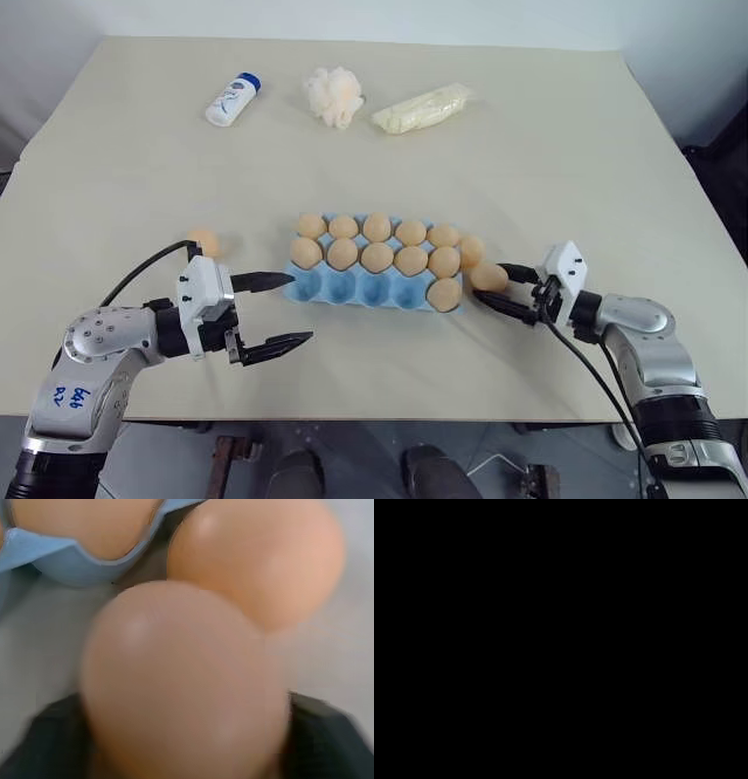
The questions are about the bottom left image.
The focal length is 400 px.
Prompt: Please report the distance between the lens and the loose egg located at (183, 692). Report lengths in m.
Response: Approximately 0.071 m.

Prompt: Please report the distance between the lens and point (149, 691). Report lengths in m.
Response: Approximately 0.071 m.

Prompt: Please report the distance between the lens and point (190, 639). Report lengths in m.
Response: Approximately 0.076 m.

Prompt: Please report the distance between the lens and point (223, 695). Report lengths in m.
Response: Approximately 0.071 m.

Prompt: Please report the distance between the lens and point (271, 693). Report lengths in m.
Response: Approximately 0.077 m.

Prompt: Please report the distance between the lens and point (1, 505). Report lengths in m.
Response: Approximately 0.108 m.

